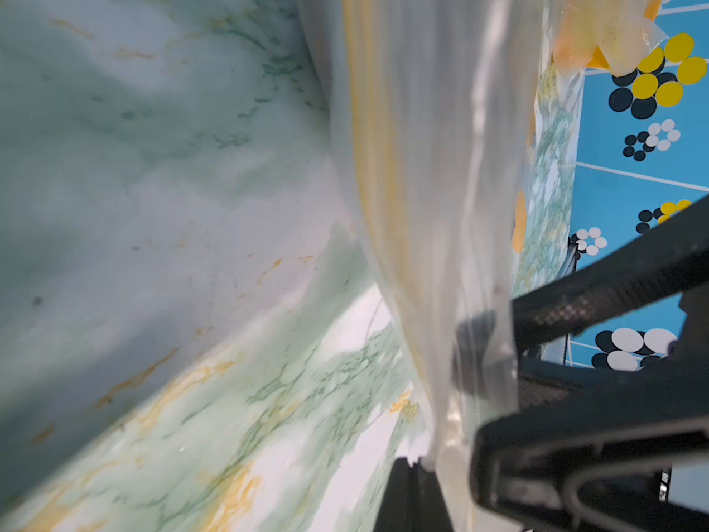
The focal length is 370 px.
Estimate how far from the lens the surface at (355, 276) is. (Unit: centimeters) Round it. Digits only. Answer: 15
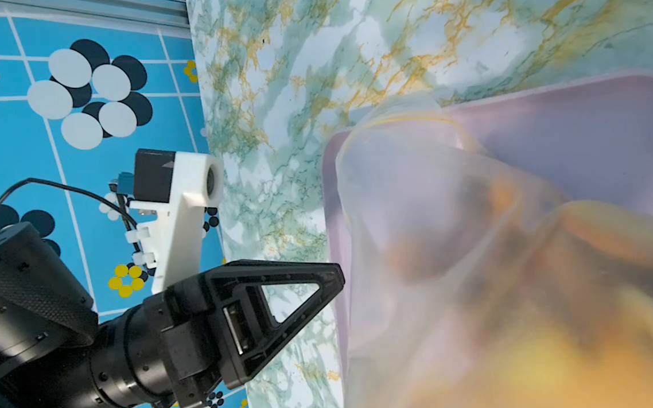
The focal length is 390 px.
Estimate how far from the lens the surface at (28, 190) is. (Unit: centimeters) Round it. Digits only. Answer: 54
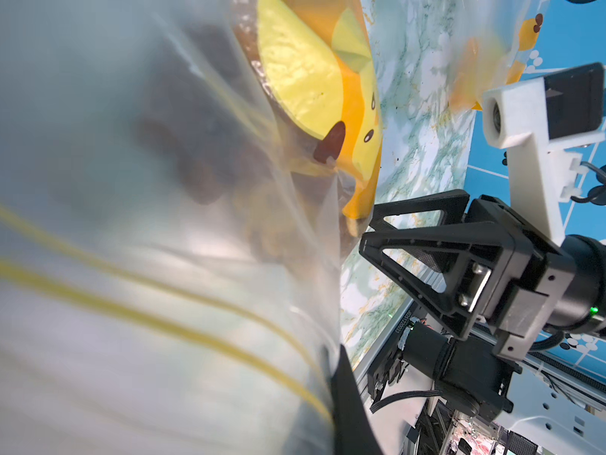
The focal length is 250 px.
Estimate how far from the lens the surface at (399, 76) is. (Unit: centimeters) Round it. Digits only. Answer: 22
